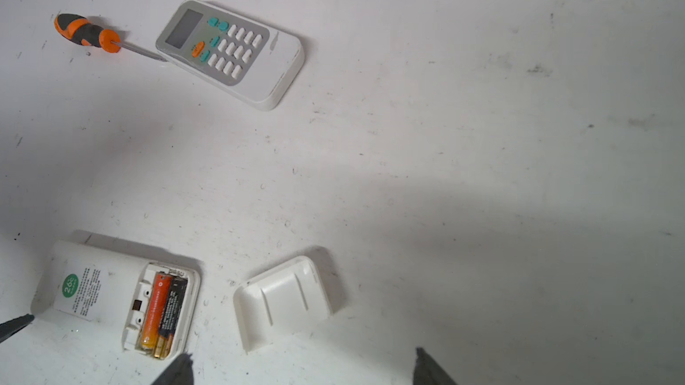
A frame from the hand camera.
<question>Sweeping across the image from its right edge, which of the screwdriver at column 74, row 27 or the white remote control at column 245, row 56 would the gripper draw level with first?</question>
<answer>The white remote control</answer>
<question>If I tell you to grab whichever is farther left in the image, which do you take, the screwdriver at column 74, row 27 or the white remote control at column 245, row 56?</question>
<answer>The screwdriver</answer>
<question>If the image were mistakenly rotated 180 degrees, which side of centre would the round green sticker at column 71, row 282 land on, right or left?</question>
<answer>Right</answer>
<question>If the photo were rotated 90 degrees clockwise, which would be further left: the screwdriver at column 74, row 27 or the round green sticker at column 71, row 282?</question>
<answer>The round green sticker</answer>
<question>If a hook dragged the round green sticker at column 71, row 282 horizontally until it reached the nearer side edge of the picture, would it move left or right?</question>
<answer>Left</answer>
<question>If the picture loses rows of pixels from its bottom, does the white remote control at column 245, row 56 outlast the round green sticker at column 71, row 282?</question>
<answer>Yes</answer>
